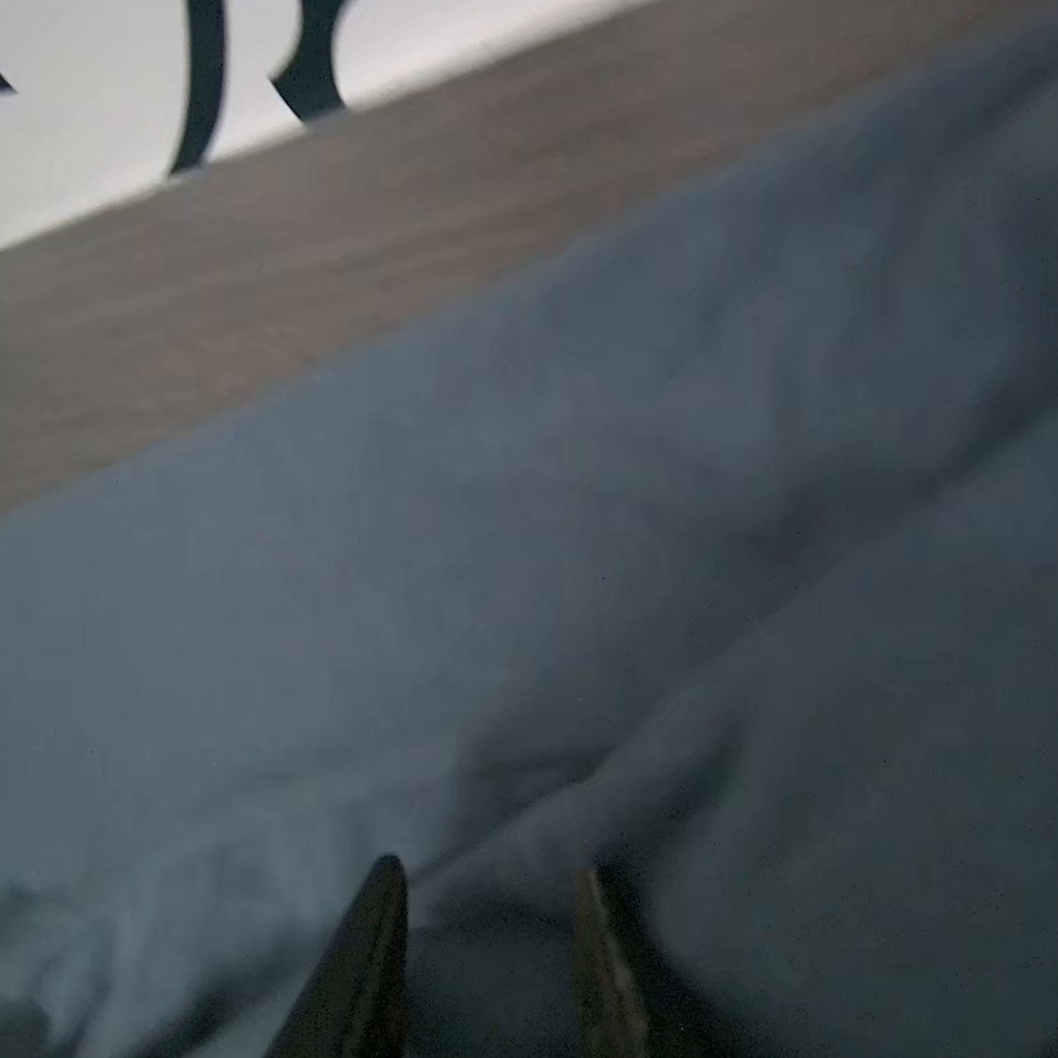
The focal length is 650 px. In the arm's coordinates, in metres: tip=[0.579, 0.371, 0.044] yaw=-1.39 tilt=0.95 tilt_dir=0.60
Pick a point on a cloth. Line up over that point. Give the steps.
Cloth: pixel (767, 492)
Spot straight below the gripper: (520, 890)
Offset right in the picture ~ 0.045 m
Offset up in the picture ~ 0.056 m
Picture right, in the arm's axes = (cos(yaw), sin(yaw)) = (cos(-1.39), sin(-1.39)) = (0.180, -0.984)
Picture up, in the arm's axes = (-sin(yaw), cos(yaw)) = (0.984, 0.180)
Move = offset right * picture right + offset up * picture up = 0.045 * (0.180, -0.984) + 0.056 * (0.984, 0.180) = (0.063, -0.034) m
Target = tip + move = (0.579, 0.371) + (0.063, -0.034) = (0.642, 0.337) m
Length of the move = sqrt(0.063**2 + (-0.034)**2) = 0.072 m
Already lined up (within 0.02 m)? 0.072 >= 0.02, so no
